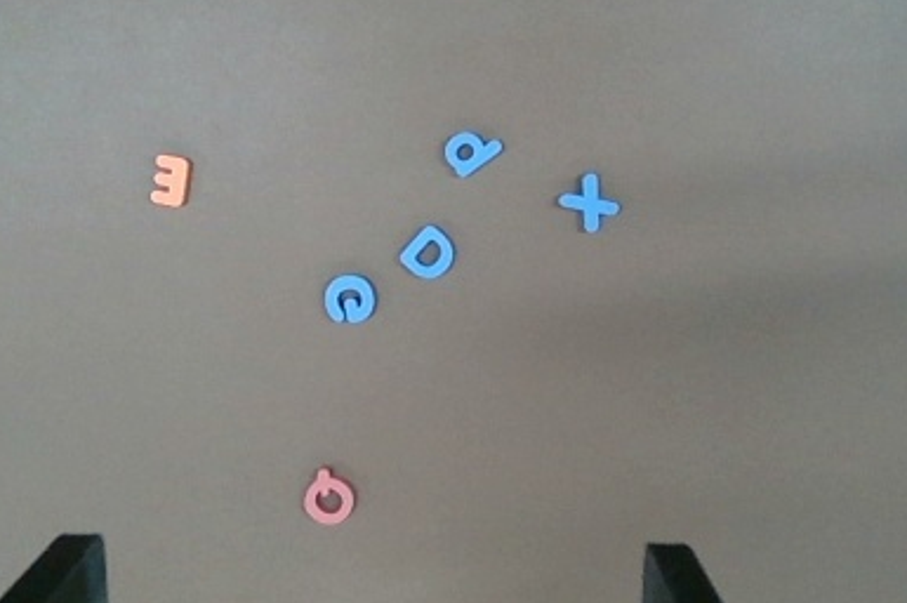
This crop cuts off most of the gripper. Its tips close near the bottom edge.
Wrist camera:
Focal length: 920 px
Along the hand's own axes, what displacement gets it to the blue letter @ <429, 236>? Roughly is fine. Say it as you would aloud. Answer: right zero inches, up one inch, forward seventeen inches
